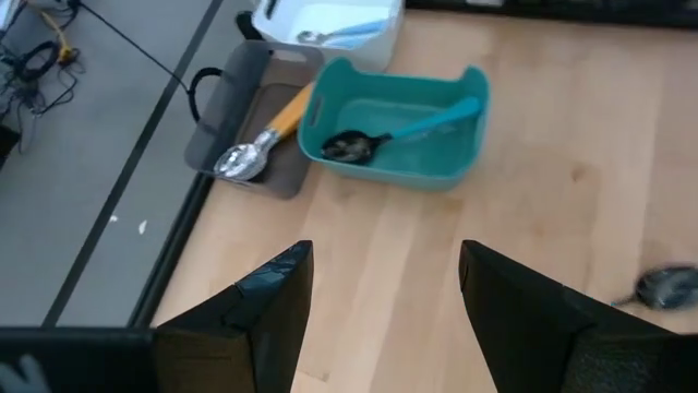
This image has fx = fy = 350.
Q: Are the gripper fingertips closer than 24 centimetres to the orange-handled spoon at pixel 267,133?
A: no
